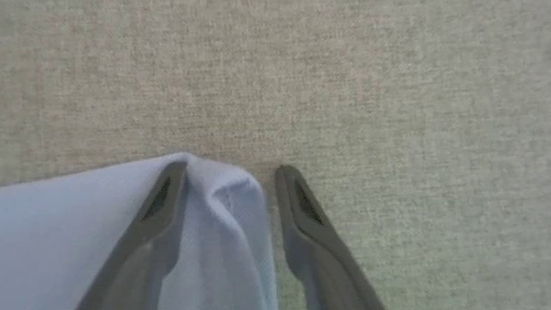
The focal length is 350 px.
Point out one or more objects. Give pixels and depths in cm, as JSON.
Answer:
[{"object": "garment", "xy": [218, 227], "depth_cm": 9.6}]

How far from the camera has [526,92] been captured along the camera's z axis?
0.373ft

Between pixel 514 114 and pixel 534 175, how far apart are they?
0.73 inches

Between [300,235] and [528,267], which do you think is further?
[528,267]

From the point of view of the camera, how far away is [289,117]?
0.100 metres

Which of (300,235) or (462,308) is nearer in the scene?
(300,235)

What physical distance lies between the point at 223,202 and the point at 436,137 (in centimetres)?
6.4

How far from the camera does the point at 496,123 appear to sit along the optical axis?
4.38 inches

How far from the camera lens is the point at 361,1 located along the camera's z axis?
0.347ft

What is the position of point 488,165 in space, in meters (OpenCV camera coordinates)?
(0.061, 0.003, 0.110)

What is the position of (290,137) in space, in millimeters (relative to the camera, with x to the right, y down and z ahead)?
(4, -5, 100)

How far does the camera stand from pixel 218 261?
0.097 m

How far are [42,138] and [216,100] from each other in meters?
0.050

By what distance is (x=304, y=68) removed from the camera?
10.1 centimetres

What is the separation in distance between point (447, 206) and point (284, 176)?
48 mm

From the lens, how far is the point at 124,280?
0.218 ft

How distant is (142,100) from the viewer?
92 mm
